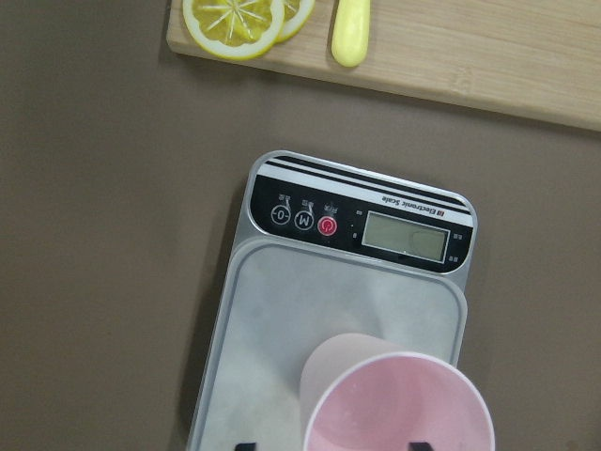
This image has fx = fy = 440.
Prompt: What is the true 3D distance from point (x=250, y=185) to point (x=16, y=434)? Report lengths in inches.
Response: 8.2 inches

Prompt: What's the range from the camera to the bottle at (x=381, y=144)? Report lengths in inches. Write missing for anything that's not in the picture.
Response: missing

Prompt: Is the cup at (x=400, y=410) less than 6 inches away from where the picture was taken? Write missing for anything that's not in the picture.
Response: No

